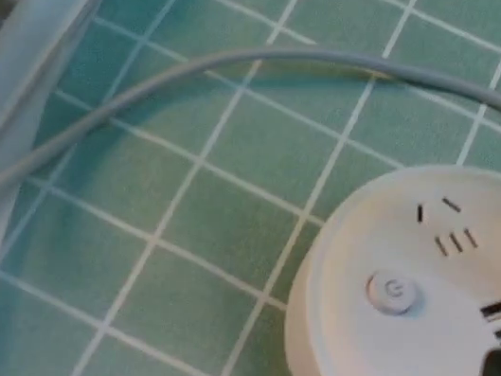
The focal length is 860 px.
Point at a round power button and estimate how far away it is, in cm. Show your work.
Location: (393, 293)
Edge pixels: (367, 285), (416, 302)
Span in the image = √((416 - 367)² + (302 - 285)²) = 52 px
True span ≈ 1.8 cm
Distance from the camera = focal length · true span / span in the image = 860 · 1.8 / 52 = 29.8 cm
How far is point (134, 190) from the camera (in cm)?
34.1
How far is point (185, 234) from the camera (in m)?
0.335
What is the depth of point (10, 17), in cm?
32.3
